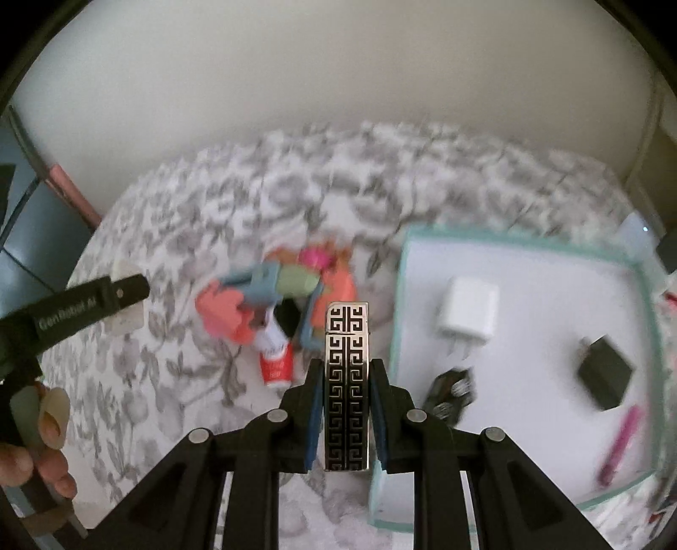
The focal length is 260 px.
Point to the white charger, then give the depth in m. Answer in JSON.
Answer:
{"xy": [467, 315], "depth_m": 0.170}

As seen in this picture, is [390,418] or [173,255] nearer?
[390,418]

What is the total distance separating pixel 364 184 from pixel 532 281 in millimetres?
209

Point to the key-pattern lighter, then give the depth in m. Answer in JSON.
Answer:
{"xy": [347, 381], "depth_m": 0.103}

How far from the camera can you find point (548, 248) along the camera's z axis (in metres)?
0.186

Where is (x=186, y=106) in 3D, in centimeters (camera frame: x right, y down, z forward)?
(-38.0, -46.4, 41.5)

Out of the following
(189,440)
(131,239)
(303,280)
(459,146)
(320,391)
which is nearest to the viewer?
(189,440)

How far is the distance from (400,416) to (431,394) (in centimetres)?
9.4

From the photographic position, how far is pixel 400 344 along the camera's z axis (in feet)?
0.652

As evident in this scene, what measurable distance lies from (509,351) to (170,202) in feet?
1.890

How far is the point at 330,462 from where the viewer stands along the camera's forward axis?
0.095 m

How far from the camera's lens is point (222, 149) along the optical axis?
18.00 inches

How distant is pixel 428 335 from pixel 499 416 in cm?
8.8

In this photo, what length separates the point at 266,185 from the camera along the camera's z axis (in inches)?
13.11

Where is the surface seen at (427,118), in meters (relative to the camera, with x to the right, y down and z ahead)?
(0.149, -0.320, 0.366)

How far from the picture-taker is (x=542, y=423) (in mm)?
141

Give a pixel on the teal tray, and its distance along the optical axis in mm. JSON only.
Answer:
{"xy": [400, 296], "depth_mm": 188}

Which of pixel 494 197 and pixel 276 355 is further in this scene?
pixel 494 197

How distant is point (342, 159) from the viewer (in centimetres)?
32.9

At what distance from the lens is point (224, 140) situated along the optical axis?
48.7cm
